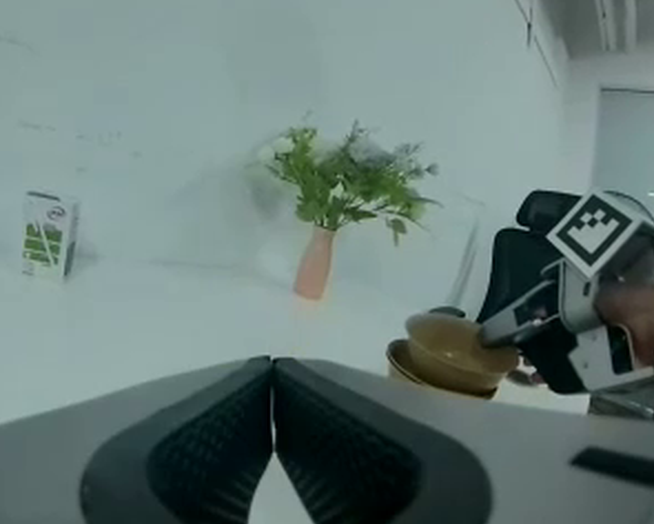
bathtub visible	0
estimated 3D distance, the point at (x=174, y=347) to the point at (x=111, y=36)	18 in
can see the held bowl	1
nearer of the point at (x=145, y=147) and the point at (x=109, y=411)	The point at (x=109, y=411)
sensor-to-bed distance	Not found
